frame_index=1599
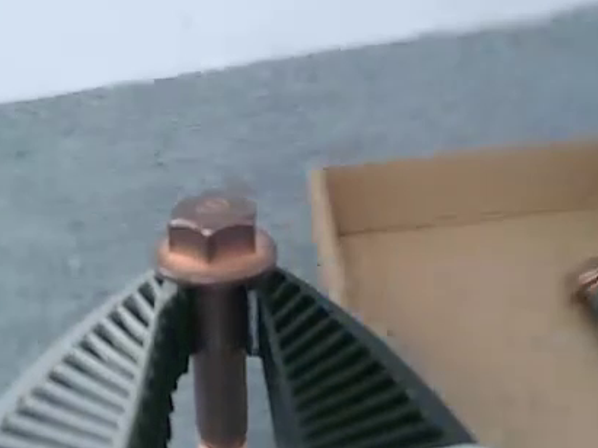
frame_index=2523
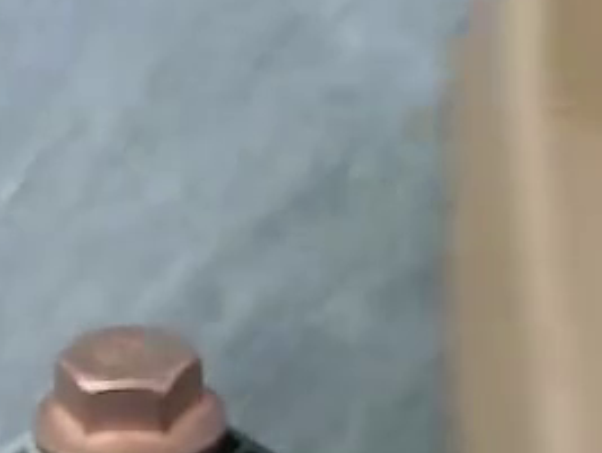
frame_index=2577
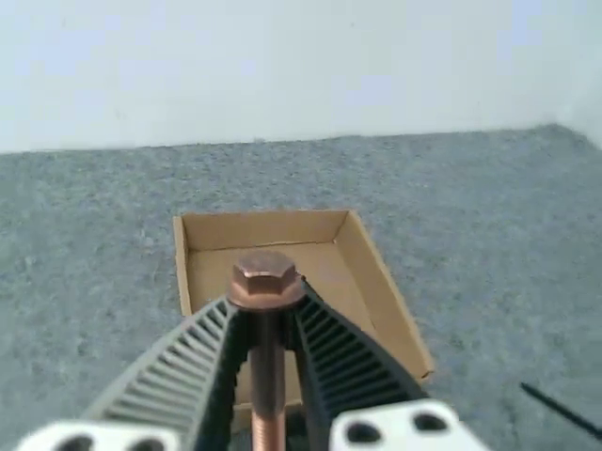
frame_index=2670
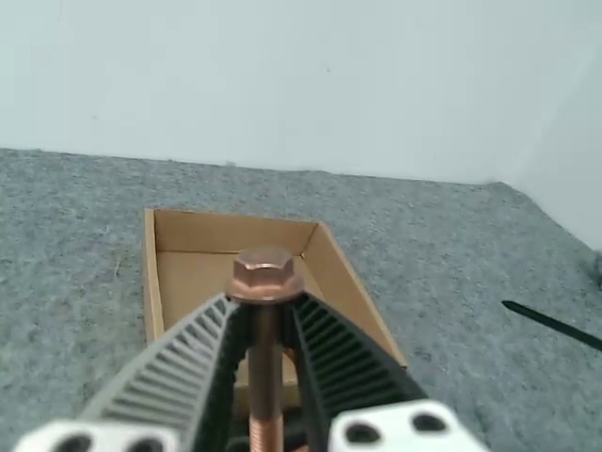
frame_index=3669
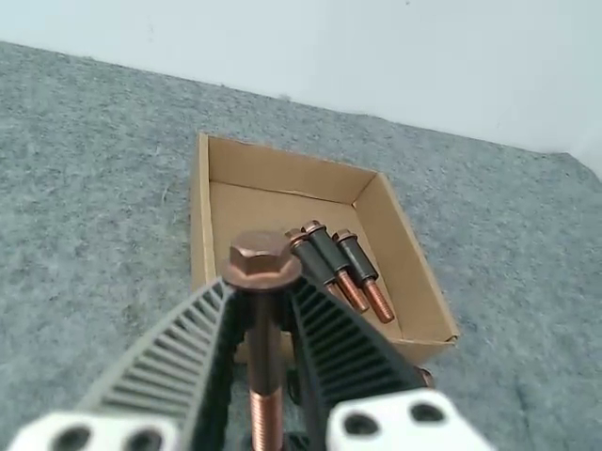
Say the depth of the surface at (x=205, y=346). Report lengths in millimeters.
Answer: 92 mm
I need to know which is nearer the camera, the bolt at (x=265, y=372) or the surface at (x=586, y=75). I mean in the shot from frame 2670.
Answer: The bolt at (x=265, y=372)
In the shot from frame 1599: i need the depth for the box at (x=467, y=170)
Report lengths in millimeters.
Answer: 275 mm
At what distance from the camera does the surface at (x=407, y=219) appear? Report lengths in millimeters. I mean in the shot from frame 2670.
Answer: 542 mm
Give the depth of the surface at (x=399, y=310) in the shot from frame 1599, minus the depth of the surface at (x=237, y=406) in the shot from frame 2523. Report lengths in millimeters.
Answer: 79 mm
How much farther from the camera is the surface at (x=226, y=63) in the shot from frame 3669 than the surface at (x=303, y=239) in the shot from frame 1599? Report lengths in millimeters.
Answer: 157 mm
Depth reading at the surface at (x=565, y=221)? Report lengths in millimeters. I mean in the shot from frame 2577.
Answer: 487 mm
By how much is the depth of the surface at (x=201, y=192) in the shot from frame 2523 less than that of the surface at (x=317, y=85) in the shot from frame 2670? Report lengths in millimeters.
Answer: 302 mm
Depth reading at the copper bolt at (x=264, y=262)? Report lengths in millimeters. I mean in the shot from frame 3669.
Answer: 110 mm
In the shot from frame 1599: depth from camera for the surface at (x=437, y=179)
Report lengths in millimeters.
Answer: 277 mm
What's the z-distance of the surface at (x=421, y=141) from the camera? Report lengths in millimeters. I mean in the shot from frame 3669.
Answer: 550 mm
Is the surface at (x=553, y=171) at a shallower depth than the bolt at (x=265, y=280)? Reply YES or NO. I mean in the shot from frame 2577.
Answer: NO
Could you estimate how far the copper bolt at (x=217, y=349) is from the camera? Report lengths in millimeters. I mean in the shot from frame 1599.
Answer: 115 mm
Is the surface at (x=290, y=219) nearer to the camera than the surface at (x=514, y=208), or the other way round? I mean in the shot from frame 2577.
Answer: The surface at (x=290, y=219)
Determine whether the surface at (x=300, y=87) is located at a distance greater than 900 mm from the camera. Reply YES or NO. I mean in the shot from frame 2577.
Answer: NO
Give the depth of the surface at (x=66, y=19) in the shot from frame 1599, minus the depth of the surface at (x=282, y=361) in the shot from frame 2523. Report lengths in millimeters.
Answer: 171 mm
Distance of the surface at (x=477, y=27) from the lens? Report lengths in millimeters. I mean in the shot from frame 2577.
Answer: 507 mm
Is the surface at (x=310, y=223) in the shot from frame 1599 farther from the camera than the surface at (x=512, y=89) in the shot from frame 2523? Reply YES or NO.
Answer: YES
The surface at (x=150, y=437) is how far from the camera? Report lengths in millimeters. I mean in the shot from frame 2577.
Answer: 71 mm
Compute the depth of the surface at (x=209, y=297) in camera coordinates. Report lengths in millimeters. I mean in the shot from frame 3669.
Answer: 107 mm
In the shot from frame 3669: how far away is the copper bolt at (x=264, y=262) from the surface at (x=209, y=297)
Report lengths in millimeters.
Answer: 16 mm
